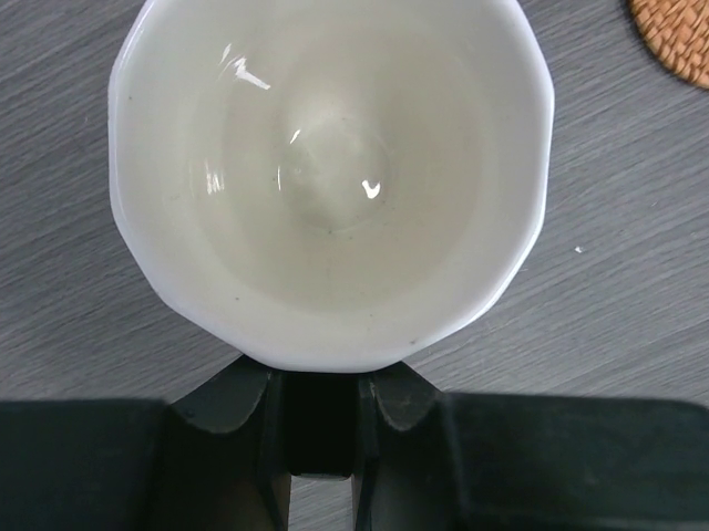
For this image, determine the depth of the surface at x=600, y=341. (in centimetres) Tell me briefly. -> Relative to the camera, the surface at x=600, y=341 sits at a depth of 22 cm.
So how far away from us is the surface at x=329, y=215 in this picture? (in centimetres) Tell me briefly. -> The depth of the surface at x=329, y=215 is 12 cm.
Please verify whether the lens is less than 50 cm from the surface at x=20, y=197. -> Yes
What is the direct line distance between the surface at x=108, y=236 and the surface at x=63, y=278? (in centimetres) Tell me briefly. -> The surface at x=108, y=236 and the surface at x=63, y=278 are 3 cm apart.
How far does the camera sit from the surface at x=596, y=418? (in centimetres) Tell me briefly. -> The camera sees the surface at x=596, y=418 at a depth of 3 cm.
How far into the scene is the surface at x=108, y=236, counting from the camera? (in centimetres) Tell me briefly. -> Measured from the camera, the surface at x=108, y=236 is 21 cm away.
